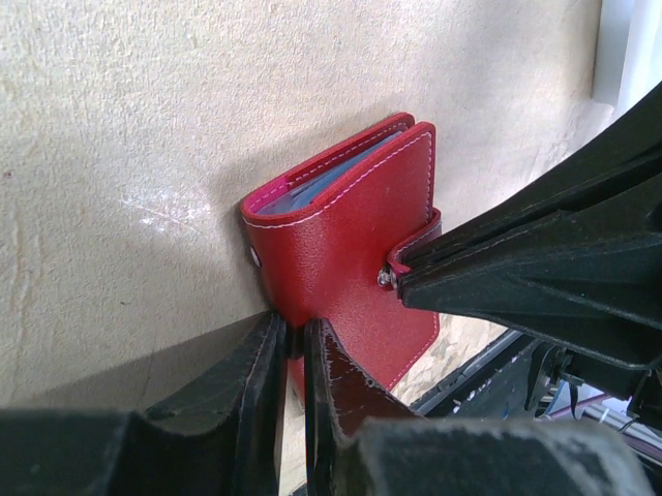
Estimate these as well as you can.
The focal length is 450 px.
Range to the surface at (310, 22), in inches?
~4.8 inches
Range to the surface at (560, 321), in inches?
~5.8 inches
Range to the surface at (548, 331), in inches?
~5.7 inches
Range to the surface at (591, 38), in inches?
~10.5 inches
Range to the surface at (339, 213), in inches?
~5.3 inches
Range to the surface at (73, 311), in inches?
~4.0 inches
